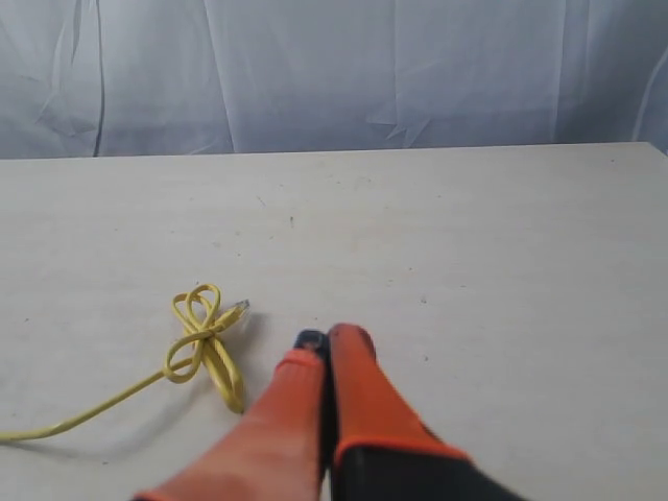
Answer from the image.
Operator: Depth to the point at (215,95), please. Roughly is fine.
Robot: Close to 75 cm.
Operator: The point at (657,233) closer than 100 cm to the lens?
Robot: Yes
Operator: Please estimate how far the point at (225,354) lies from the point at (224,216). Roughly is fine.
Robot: About 24 cm apart.
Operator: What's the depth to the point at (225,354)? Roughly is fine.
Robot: Somewhere near 34 cm.
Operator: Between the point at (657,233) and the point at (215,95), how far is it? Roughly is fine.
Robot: I'd say 57 cm.
